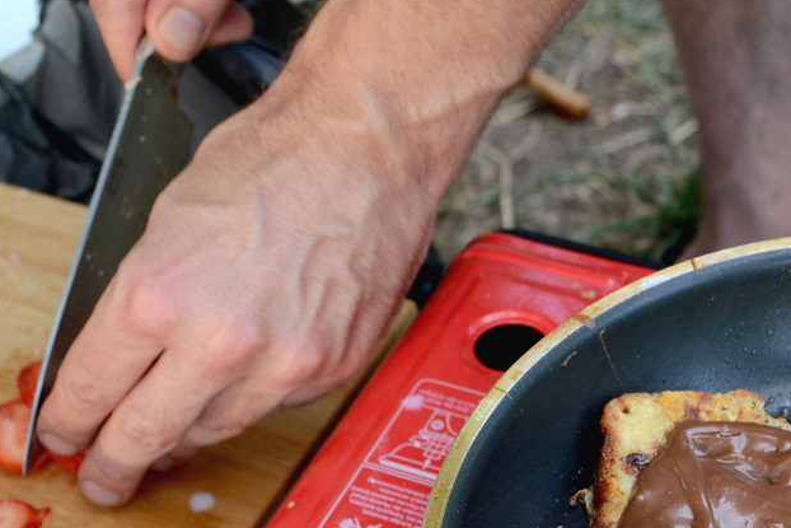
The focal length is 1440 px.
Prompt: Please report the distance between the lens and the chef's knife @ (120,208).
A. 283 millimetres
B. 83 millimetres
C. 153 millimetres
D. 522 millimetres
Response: D

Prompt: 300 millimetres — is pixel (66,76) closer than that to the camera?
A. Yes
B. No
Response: B

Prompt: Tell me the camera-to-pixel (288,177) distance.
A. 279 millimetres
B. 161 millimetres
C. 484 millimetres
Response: C

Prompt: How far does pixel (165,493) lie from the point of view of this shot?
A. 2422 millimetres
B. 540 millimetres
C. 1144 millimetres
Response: B

